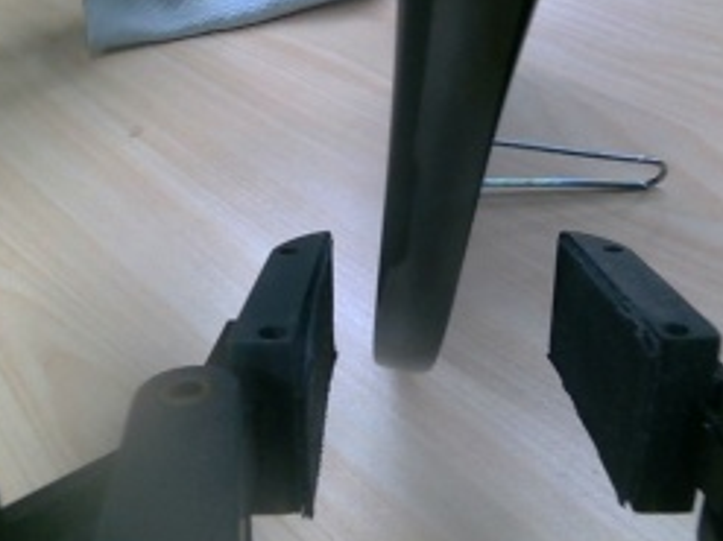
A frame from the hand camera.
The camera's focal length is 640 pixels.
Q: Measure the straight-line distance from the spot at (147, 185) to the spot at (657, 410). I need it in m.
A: 0.213 meters.
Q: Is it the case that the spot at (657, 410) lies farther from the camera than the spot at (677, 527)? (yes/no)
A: No.
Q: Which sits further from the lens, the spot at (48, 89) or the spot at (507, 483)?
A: The spot at (48, 89).
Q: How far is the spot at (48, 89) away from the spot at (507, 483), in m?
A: 0.259 meters.
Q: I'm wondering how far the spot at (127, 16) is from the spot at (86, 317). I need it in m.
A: 0.149 meters.
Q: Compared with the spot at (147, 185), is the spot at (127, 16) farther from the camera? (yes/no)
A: Yes.
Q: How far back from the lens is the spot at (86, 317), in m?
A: 0.216 meters.
